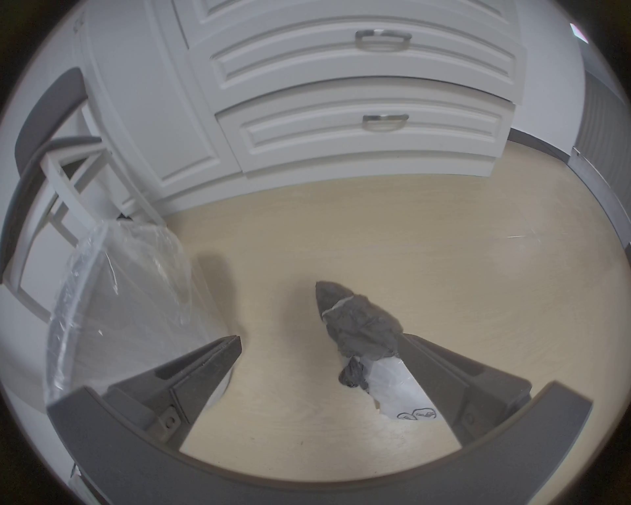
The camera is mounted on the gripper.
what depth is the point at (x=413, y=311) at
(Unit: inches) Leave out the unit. 9.2
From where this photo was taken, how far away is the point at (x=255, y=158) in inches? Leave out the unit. 16.4
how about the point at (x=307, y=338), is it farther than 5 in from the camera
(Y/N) Y.
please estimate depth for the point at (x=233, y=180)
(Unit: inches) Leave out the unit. 19.1
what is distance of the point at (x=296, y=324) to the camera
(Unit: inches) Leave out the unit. 10.1
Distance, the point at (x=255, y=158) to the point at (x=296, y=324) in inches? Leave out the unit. 16.8
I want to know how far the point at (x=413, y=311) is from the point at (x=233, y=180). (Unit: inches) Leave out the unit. 22.9
